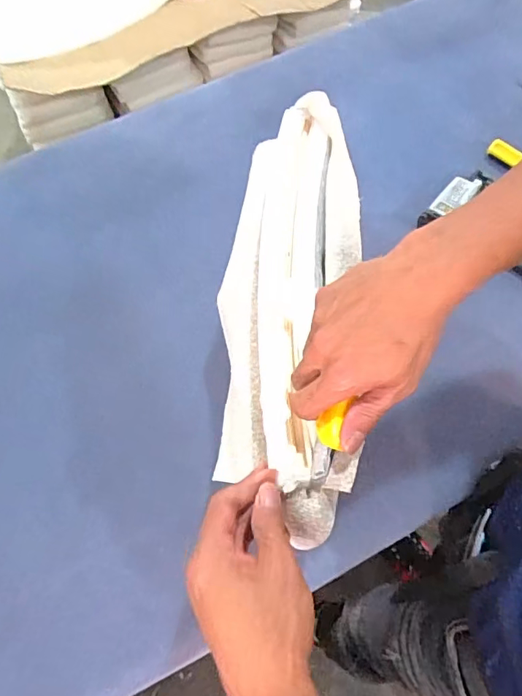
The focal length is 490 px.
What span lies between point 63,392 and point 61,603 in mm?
240

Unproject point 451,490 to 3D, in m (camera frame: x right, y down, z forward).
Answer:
(0.214, 0.160, 0.542)

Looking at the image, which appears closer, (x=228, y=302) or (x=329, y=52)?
(x=228, y=302)

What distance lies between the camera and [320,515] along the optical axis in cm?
35.1

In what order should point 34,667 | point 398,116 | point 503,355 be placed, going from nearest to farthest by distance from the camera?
point 34,667 → point 503,355 → point 398,116

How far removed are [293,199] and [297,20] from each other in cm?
97.8

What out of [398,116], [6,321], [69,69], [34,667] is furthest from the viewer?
[69,69]

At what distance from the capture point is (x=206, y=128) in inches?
30.37

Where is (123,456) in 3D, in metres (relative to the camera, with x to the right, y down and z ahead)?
(-0.163, 0.129, 0.599)

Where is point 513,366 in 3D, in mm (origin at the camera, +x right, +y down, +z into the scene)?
(305, 22, 575)

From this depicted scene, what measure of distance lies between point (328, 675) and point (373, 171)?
1088mm

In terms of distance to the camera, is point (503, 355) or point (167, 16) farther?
point (167, 16)

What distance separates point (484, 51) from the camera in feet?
2.740

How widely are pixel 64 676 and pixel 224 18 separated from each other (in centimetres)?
124.4

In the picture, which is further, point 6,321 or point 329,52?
point 329,52

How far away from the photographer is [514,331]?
1.913ft

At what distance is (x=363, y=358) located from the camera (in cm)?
30.8

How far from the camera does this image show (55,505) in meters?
0.571

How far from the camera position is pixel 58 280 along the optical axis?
0.686m

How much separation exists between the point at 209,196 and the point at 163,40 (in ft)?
1.925

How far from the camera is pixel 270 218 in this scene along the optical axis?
483 millimetres

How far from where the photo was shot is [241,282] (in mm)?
484

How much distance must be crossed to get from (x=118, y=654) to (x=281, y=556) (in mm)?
306
